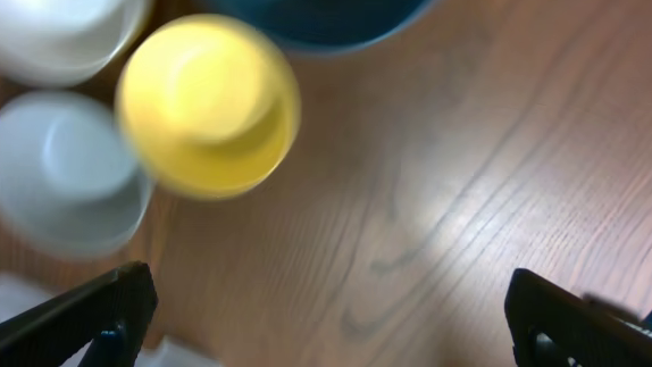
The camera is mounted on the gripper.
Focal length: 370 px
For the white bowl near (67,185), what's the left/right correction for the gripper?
Maybe 22.3 cm to the left.

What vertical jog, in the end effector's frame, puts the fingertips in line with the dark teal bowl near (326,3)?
It's 6.4 cm up.

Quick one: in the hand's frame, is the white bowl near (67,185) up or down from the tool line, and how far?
Shift 7.9 cm down.

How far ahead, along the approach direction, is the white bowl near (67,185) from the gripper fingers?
Around 20.4 cm to go.

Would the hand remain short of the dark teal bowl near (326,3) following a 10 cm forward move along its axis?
Yep

